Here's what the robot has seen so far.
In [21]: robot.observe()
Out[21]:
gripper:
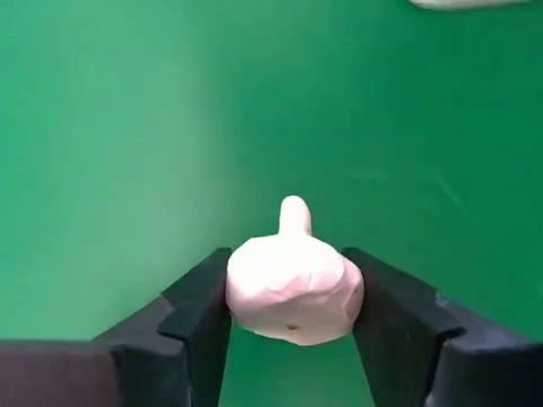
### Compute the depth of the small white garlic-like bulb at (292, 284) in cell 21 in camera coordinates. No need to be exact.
0.08 metres.

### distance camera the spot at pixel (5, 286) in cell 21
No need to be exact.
0.13 metres.

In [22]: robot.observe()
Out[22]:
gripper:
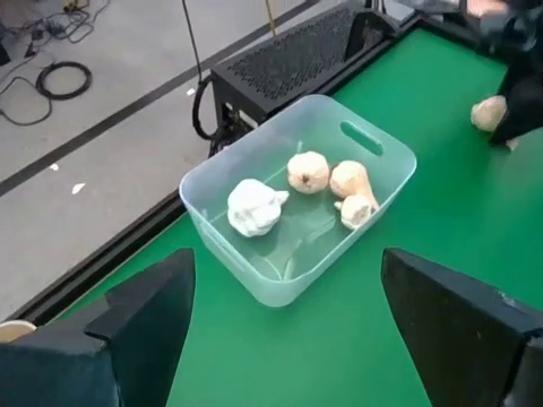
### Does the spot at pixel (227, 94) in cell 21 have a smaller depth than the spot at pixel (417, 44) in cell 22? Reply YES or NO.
YES.

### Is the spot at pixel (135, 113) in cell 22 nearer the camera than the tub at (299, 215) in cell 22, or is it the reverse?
The tub at (299, 215) in cell 22.

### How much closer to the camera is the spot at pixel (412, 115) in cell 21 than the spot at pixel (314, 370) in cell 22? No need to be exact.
0.16 metres.

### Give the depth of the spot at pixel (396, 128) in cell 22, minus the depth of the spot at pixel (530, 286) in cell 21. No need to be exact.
0.35 metres.

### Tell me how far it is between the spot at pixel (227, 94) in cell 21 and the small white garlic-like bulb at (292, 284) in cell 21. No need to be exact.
0.10 metres.

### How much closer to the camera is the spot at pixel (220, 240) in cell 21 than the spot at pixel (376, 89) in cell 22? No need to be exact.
0.40 metres.

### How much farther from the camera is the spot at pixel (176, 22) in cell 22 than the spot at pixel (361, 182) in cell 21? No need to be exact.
2.13 metres.

